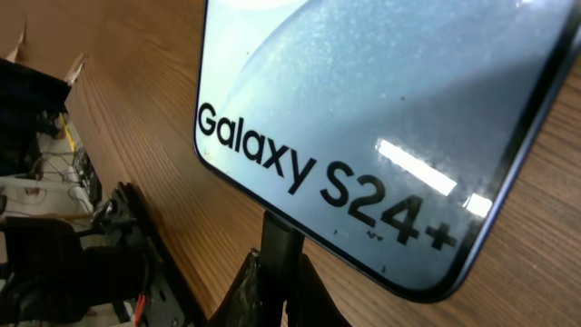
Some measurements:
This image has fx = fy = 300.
1. From the camera, how far is pixel (66,232)? Report lengths in cm. Roughly is fine.
29cm
2. Say which is nearer to the lens: pixel (229,282) or pixel (14,144).
pixel (229,282)
3. Say which is nearer to the lens: pixel (534,300) or pixel (220,293).
pixel (534,300)
